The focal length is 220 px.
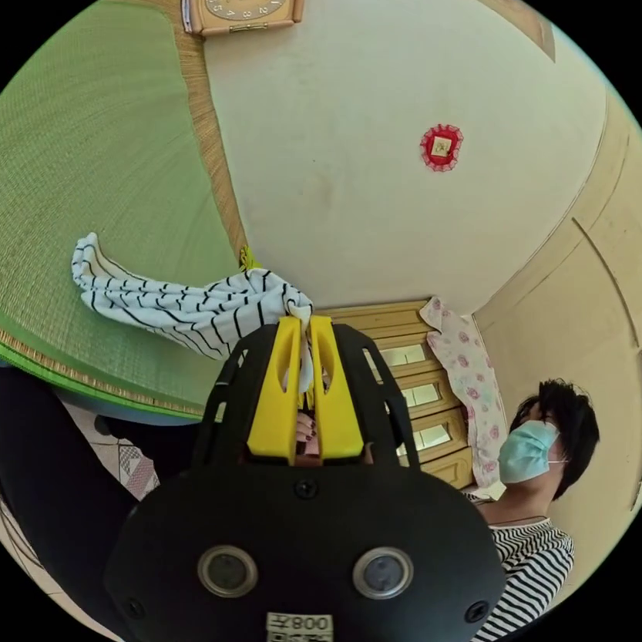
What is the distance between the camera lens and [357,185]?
125.7 cm

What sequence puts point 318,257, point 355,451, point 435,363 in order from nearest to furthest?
point 355,451 → point 318,257 → point 435,363

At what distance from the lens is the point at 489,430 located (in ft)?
6.217

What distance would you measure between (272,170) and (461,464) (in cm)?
317.5

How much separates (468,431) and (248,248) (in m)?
2.894

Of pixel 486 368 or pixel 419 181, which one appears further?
pixel 486 368

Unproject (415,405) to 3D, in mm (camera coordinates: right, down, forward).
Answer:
(1049, 916, 2172)

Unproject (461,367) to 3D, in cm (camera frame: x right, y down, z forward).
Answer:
(165.9, 53.0, 225.1)

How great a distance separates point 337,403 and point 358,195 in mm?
1547

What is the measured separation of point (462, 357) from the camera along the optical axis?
2.305 metres

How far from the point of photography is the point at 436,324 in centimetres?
259.0

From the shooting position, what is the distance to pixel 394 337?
250.4 cm

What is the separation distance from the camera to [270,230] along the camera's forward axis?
56.92 inches

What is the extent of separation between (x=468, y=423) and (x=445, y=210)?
209.9cm

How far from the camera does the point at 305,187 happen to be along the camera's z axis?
121.9cm

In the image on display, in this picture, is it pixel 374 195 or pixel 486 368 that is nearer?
pixel 374 195

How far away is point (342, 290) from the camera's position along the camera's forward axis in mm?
2269

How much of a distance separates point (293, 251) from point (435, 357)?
2.011 meters

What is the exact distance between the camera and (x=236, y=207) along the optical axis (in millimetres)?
1256

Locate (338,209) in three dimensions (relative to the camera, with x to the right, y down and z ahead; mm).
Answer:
(131, -770, 1400)

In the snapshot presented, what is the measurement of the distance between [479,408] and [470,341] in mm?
853

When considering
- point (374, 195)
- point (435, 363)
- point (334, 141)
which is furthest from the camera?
point (435, 363)

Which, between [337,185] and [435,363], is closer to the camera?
[337,185]
